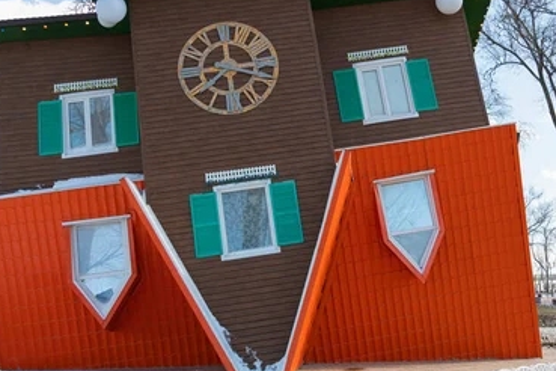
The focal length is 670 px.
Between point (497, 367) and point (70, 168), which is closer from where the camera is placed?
point (497, 367)

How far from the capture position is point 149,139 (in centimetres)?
1162

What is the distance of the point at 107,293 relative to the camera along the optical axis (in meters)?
12.2

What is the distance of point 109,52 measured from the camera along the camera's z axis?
44.3ft

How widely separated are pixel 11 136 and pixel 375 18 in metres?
7.33

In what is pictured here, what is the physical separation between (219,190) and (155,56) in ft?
8.77

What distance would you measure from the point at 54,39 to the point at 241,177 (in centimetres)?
513

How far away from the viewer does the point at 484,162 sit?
1158 cm

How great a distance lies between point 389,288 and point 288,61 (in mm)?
4421

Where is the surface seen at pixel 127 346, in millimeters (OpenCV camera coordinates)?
(-2748, 2934, 12844)

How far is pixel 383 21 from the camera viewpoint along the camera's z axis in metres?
13.0

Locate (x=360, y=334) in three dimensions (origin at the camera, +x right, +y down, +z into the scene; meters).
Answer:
(1.49, 2.65, 12.16)

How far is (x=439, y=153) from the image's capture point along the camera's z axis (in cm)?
1155

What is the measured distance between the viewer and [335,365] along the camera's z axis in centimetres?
1198

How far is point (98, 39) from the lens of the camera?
13.6 meters

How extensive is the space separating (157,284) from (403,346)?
457 centimetres

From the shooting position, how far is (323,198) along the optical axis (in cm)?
1131

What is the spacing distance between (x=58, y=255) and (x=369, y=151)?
5840mm

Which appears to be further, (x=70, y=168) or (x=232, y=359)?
(x=70, y=168)

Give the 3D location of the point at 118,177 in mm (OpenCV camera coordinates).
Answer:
(-2910, -164, 12628)
